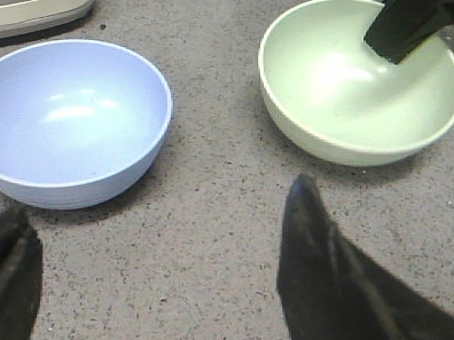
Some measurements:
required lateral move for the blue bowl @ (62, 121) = left
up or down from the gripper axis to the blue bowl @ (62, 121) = down
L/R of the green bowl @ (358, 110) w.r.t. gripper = right
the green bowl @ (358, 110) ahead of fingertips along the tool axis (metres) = 0.305
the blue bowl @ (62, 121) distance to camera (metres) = 0.403
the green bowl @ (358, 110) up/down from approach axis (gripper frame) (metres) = down: 0.068
